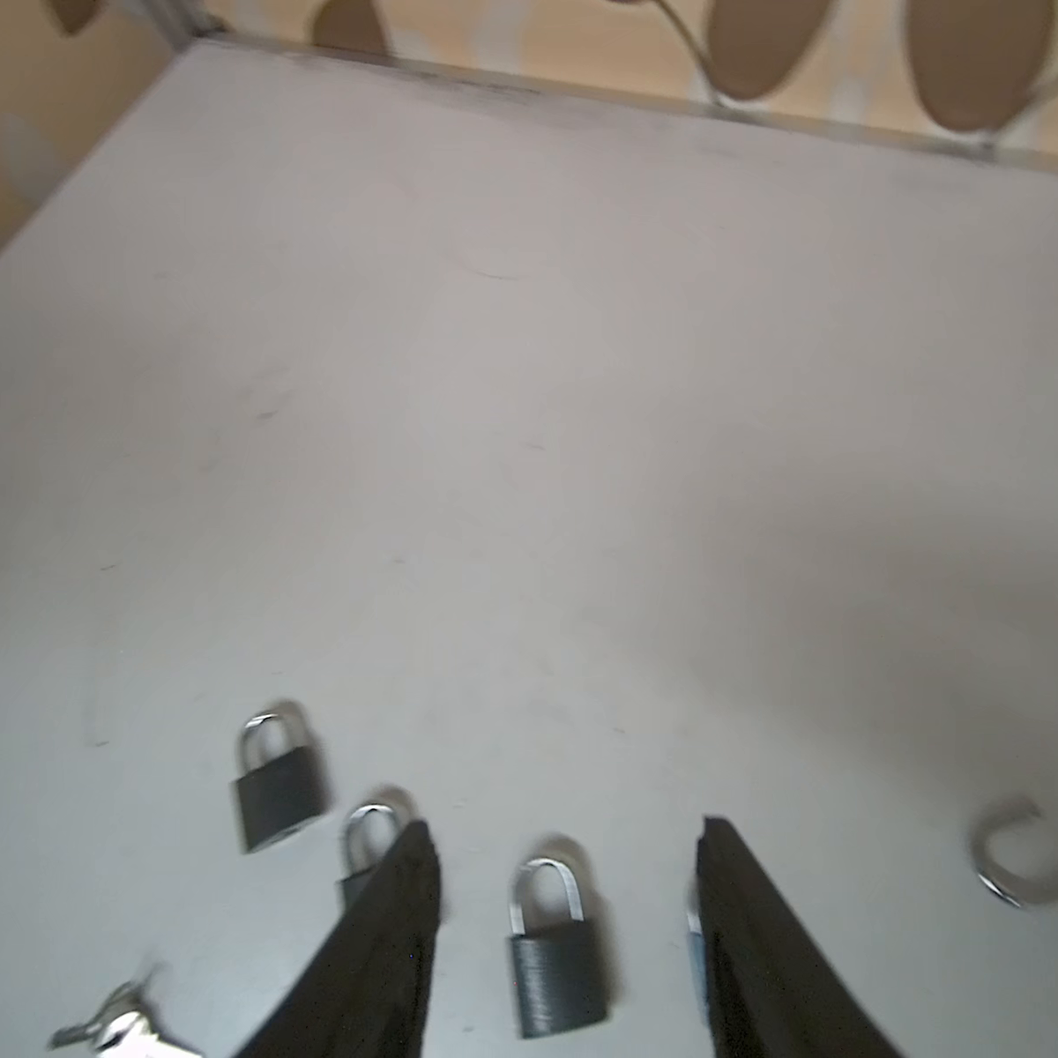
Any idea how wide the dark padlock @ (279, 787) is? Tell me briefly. The span of the dark padlock @ (279, 787) from edge to edge is 37 mm.
